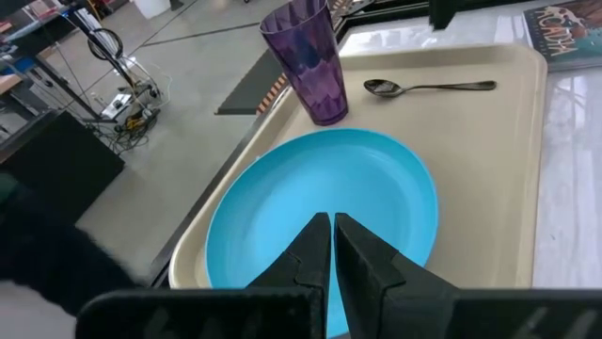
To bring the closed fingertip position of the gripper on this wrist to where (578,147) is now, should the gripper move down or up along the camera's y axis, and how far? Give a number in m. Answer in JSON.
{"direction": "up", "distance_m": 0.044}

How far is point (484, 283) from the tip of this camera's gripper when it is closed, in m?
0.214

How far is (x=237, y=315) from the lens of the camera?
35 mm

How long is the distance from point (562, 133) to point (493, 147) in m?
0.065

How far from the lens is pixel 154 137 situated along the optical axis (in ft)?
8.609

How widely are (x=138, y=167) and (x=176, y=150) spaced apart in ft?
1.140

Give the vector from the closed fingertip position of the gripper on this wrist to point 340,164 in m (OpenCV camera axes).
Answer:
(0.038, -0.029, 0.288)

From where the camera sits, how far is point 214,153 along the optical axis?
2.125m

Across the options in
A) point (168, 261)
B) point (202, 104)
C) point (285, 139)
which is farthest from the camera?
point (202, 104)

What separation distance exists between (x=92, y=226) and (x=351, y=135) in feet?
7.675

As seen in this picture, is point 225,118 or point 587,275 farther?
point 225,118

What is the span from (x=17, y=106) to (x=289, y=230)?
10.922 feet

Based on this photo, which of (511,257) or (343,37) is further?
(343,37)

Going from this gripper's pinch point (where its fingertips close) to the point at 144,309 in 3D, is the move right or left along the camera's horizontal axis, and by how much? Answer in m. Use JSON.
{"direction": "left", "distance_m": 0.029}

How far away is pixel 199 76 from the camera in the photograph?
3.108 metres

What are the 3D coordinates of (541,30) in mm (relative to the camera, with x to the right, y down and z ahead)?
(328, -195, 416)

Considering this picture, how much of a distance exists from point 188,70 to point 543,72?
11.532 ft

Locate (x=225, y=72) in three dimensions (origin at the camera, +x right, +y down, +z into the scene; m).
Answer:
(-0.754, -0.954, 2.924)

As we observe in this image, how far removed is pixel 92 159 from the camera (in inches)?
88.40

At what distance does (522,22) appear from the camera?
0.453 metres

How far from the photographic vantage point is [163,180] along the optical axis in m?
2.154

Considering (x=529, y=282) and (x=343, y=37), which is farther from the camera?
(x=343, y=37)

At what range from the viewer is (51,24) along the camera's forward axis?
2.450 m

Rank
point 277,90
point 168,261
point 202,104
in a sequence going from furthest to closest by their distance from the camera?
point 202,104, point 277,90, point 168,261

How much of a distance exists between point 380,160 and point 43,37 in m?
3.233

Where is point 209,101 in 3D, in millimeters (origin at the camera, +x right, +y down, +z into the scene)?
(-830, -624, 2676)

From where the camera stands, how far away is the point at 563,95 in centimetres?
34.2
